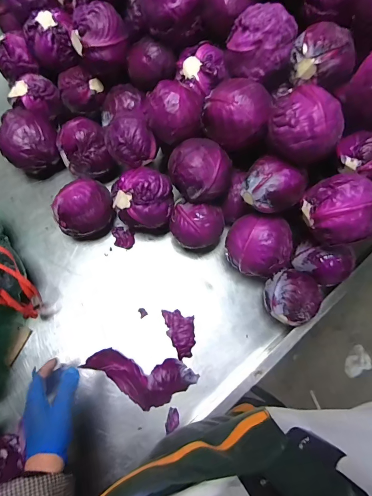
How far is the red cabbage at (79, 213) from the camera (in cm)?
61.2
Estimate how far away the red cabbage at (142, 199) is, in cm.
60.2
